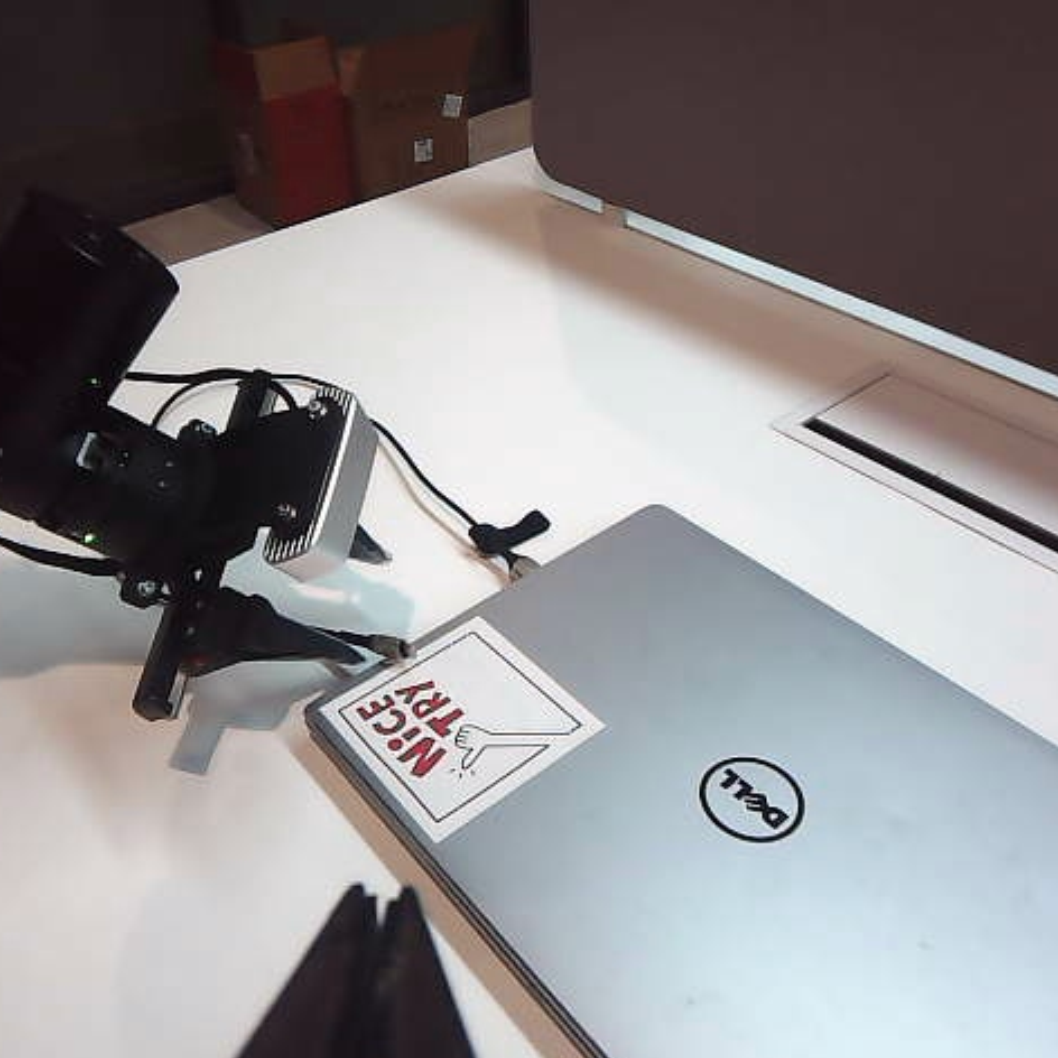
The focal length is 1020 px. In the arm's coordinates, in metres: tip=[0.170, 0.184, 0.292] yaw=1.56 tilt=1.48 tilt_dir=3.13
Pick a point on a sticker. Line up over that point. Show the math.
Sticker: pixel (458, 727)
Going straight down, the gripper lands: below the image
Gap right in the image ≈ -0.007 m
Gap up in the image ≈ 0.250 m
Image right, in the arm's axes = (cos(yaw), sin(yaw)) = (cos(1.56), sin(1.56)) = (0.011, 1.000)
Image up, in the arm's axes = (-sin(yaw), cos(yaw)) = (-1.000, 0.011)
Move = gap right · image right + gap up · image up = -0.007 · (0.011, 1.000) + 0.250 · (-1.000, 0.011) = (-0.250, -0.004) m
Goal = tip + move = (0.170, 0.184) + (-0.250, -0.004) = (-0.080, 0.180) m
Length of the move = √((-0.250)² + (-0.004)²) = 0.250 m
Lined up already (within 0.02 m)? 0.250 ≥ 0.02, so no
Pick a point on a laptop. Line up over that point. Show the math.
Laptop: pixel (828, 830)
Going straight down, the gripper lands: below the image
Gap right in the image ≈ 0.138 m
Gap up in the image ≈ 0.197 m
Image right, in the arm's axes = (cos(yaw), sin(yaw)) = (cos(1.56), sin(1.56)) = (0.011, 1.000)
Image up, in the arm's axes = (-sin(yaw), cos(yaw)) = (-1.000, 0.011)
Move = gap right · image right + gap up · image up = 0.138 · (0.011, 1.000) + 0.197 · (-1.000, 0.011) = (-0.195, 0.140) m
Goal = tip + move = (0.170, 0.184) + (-0.195, 0.140) = (-0.025, 0.324) m
Length of the move = √((-0.195)² + 0.140²) = 0.240 m
Lined up already (within 0.02 m)? 0.240 ≥ 0.02, so no
